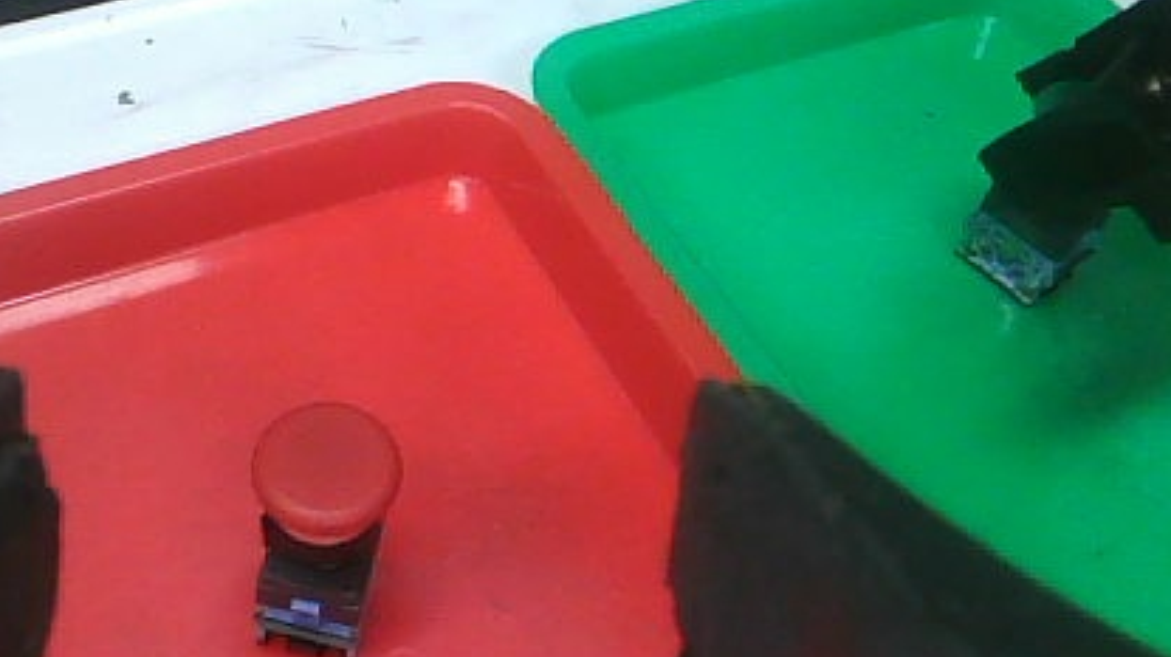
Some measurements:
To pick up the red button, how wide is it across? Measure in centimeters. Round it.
4 cm

